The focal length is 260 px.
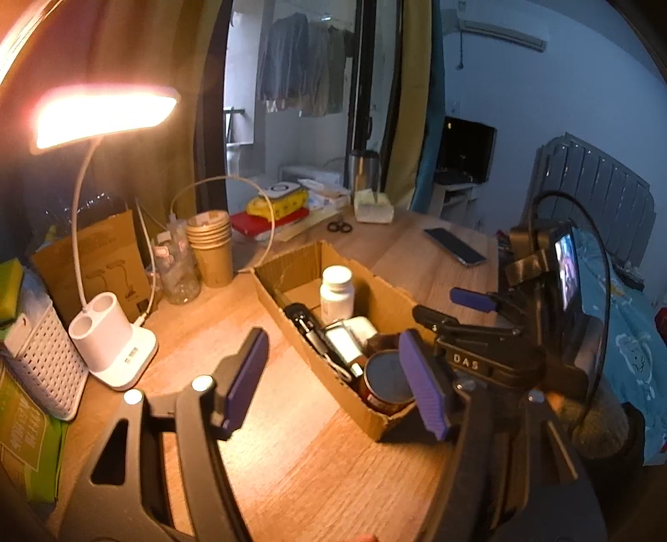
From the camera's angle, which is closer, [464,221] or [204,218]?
[204,218]

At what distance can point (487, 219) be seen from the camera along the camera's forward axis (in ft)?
6.537

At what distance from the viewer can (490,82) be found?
140.8 cm

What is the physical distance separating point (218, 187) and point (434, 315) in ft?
2.017

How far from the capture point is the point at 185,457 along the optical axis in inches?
1.71

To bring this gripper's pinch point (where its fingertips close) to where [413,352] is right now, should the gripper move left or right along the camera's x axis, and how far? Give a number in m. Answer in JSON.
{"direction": "right", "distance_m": 0.034}

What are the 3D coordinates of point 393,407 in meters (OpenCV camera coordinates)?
(0.052, 0.114, 0.185)

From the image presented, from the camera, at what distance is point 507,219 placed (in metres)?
1.904

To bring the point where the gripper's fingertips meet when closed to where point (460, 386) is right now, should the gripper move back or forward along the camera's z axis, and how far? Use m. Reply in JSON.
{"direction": "back", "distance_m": 0.058}

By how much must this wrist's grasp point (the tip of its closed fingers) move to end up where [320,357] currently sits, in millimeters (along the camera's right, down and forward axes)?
(-9, 46, 93)

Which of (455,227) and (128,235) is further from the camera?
(455,227)

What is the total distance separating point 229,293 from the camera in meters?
0.391

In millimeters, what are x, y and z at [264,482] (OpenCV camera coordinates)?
(-60, 190, 163)

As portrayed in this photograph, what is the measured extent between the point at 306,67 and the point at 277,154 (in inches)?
48.43

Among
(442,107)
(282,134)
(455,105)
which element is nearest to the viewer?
(442,107)

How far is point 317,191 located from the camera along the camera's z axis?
27.12 inches

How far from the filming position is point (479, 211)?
199.7 cm

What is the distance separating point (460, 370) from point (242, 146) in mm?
2420

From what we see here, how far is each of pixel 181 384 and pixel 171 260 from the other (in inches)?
6.77

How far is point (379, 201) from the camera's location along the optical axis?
24.47 inches

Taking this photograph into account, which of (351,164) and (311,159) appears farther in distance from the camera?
(311,159)

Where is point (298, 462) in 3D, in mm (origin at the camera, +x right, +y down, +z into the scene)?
(-30, 178, 185)

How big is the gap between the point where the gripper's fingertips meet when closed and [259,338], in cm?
4.1

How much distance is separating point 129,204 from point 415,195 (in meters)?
1.188

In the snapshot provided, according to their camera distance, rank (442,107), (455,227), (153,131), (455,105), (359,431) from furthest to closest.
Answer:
(455,105) > (442,107) > (455,227) > (153,131) > (359,431)

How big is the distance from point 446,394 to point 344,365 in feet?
0.603

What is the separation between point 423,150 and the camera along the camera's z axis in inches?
43.57
